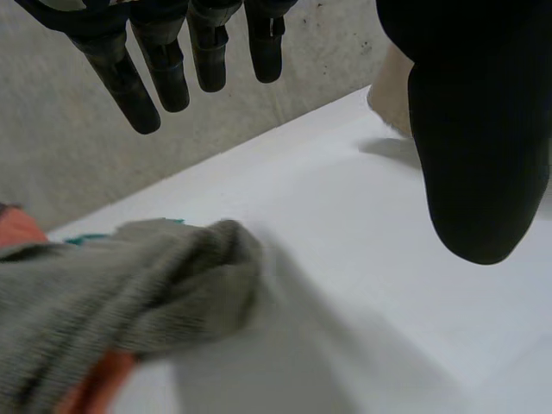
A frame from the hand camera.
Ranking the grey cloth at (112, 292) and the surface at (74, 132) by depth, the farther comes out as the surface at (74, 132).
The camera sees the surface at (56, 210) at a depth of 21.4in.
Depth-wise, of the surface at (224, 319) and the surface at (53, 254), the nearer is the surface at (224, 319).
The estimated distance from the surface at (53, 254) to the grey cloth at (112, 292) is 4.3in.
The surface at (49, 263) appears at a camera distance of 8.6in.
